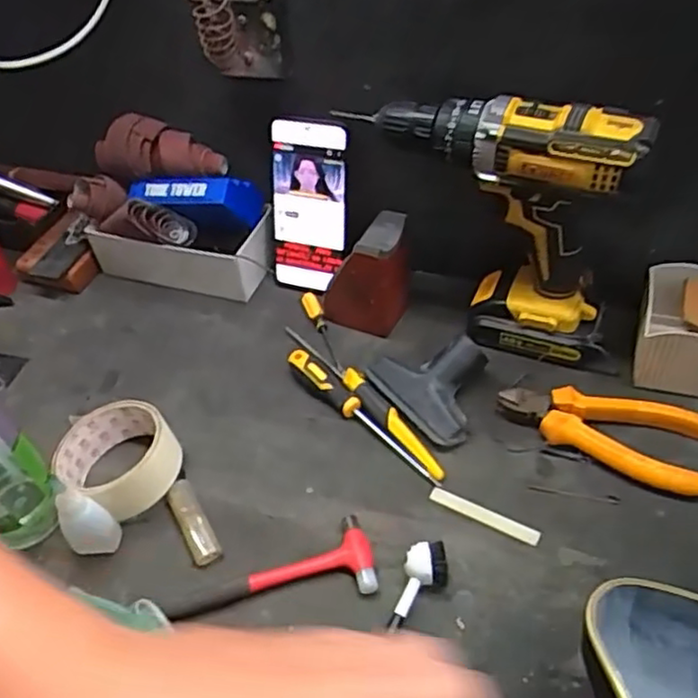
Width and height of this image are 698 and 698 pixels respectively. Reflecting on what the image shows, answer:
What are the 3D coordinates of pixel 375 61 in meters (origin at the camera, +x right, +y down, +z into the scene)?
(0.020, -0.213, 0.502)

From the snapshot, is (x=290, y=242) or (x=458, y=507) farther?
(x=290, y=242)

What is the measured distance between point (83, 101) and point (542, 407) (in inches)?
23.95

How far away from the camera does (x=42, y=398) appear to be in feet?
1.988

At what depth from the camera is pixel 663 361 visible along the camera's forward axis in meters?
0.527

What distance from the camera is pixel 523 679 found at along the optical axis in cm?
40.5

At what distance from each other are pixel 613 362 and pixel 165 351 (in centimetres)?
39.5

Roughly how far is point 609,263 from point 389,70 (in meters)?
0.234

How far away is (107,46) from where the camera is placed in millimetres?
694

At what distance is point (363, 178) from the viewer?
1.950ft

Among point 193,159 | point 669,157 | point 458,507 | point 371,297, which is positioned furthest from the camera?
point 193,159

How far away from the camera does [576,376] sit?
0.568m

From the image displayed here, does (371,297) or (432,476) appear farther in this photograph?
(371,297)

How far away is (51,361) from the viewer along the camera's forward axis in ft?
2.089

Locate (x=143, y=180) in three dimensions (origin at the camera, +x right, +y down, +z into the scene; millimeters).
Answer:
(-195, -160, 642)

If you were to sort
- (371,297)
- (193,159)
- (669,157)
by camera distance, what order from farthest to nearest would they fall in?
(193,159) > (371,297) > (669,157)

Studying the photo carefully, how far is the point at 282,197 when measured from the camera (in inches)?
24.65

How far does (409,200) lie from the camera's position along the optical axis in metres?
0.580

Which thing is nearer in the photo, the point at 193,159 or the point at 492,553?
the point at 492,553

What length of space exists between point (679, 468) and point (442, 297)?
25.3cm

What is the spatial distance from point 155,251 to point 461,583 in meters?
0.419

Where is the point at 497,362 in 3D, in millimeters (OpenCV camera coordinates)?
(130, 12, 589)

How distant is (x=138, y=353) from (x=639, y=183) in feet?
1.450
